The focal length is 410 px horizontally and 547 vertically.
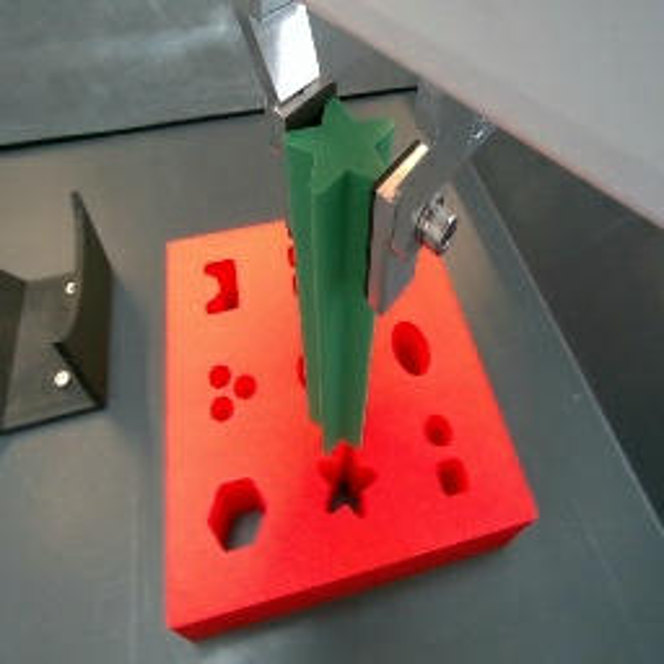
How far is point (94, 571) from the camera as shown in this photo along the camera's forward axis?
0.28m

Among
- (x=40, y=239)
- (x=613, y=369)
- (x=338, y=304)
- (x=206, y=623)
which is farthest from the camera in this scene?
(x=40, y=239)

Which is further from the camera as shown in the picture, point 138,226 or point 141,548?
point 138,226

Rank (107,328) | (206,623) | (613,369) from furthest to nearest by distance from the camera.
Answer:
(107,328)
(613,369)
(206,623)

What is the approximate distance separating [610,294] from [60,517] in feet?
1.49

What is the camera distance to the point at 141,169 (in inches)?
18.42

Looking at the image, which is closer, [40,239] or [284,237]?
[284,237]

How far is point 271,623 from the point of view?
10.60 inches

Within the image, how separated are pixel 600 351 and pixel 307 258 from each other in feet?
1.03

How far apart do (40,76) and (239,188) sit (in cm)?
26.4

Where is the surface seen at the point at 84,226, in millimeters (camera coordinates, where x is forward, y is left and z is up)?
(342, 205, 67)

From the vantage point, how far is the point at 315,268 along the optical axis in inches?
5.29

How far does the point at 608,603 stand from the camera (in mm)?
280

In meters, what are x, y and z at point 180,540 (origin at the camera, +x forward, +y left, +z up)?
(0.244, 0.087, -0.095)

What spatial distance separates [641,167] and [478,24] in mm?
31

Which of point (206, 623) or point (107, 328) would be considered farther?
point (107, 328)

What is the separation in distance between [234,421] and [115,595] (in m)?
0.12

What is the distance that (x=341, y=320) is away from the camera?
16.3 cm

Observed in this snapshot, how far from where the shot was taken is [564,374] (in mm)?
361

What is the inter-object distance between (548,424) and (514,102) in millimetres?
324

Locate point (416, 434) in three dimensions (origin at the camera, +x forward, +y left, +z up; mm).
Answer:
(278, -63, -53)

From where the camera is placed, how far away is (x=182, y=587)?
232 millimetres

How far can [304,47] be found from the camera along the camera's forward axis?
0.13 m
